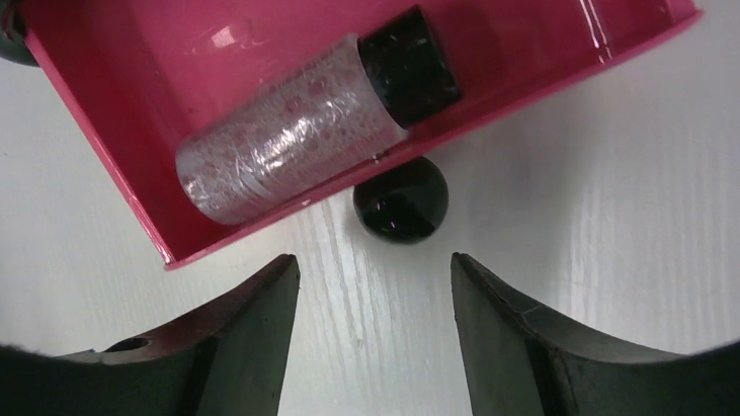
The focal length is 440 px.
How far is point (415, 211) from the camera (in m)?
0.138
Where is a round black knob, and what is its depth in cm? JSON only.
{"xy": [401, 198], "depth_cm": 13.7}
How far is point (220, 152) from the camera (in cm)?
13.6
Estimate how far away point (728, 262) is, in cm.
13.9
